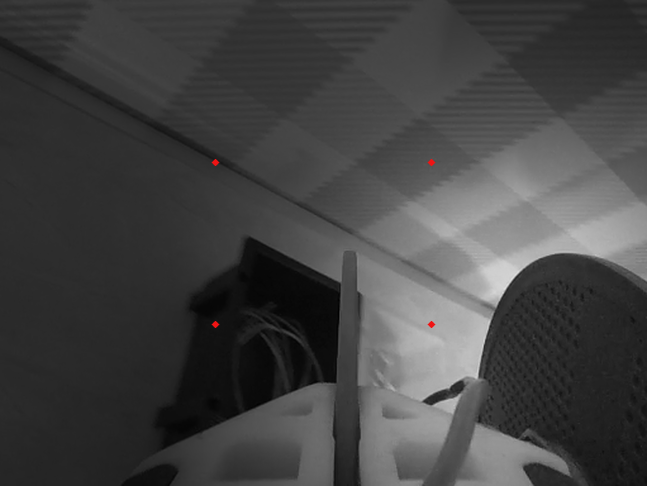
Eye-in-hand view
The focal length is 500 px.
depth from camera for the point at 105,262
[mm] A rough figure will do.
378

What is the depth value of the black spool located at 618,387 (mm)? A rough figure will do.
111

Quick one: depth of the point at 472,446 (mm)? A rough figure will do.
67

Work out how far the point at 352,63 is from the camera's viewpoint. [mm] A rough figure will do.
399

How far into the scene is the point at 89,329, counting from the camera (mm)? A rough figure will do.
354

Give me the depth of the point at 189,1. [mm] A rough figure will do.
362

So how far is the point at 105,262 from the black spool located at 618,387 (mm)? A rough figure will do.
353

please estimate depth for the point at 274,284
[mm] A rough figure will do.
410

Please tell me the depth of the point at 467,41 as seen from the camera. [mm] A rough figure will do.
373

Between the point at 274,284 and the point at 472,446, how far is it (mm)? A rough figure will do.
348

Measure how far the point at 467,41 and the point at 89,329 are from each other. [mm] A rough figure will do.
350

